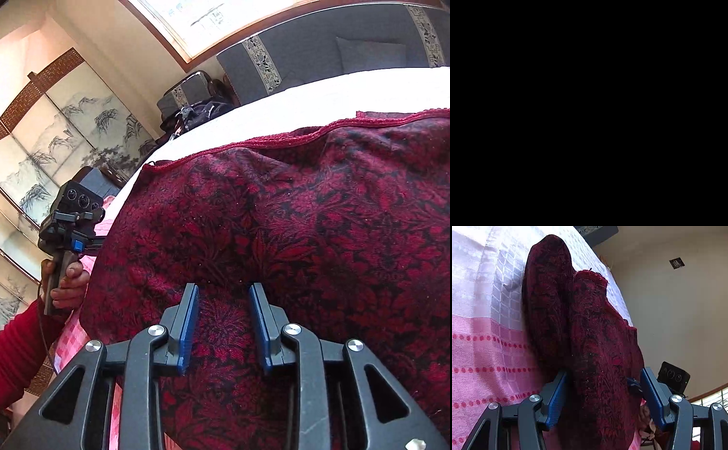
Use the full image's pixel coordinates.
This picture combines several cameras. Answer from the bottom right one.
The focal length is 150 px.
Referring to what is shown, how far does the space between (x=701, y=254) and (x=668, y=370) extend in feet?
7.229

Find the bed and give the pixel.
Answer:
(460, 311)

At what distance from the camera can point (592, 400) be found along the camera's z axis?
0.320 feet

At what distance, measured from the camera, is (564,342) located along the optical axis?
116 mm

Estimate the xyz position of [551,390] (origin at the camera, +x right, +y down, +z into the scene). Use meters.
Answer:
(-0.025, 0.033, 0.087)

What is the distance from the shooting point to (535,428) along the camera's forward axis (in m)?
0.056

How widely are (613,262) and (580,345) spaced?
215.5cm

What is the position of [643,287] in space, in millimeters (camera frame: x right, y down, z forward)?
(706, -673, 1810)

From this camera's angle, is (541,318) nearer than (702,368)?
Yes

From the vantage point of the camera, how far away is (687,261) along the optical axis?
60.60 inches

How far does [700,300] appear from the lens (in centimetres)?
150.5

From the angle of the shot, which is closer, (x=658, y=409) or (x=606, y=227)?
(x=658, y=409)

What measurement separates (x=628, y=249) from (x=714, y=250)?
4.515ft

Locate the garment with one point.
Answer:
(594,341)

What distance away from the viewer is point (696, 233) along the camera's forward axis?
1351 mm

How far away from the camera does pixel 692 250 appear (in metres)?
1.490

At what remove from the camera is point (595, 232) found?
113.9 centimetres

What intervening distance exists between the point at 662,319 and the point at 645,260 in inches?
34.69

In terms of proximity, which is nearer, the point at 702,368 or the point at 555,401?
the point at 555,401
